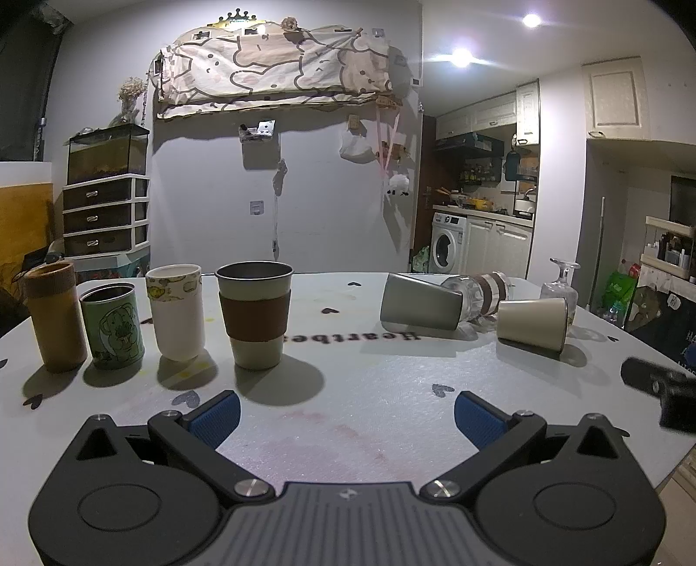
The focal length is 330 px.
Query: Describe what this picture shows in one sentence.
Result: A black gripper faces a white table with several cups on it, some upright and some lying on their sides, in a room with a kitchen area in the background.
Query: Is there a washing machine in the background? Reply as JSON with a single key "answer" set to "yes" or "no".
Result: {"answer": "yes"}
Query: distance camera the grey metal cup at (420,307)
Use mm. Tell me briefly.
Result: Measured from the camera, the grey metal cup at (420,307) is 445 millimetres away.
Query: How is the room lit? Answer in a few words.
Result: By bright ceiling lights
